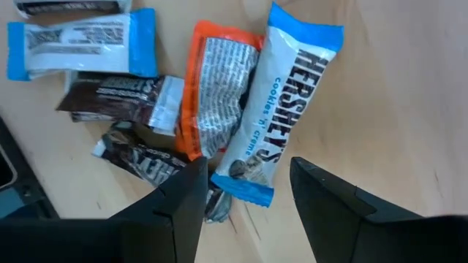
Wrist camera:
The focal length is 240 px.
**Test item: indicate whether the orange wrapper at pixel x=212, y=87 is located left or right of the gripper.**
left

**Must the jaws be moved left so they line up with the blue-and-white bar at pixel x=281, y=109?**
no

